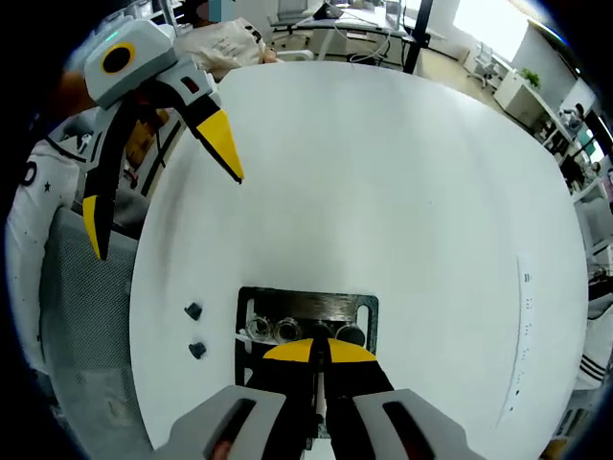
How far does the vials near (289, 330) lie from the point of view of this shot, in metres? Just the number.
0.140
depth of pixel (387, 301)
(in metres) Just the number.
0.194
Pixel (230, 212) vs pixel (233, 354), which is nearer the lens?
pixel (233, 354)
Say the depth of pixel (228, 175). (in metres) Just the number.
0.239
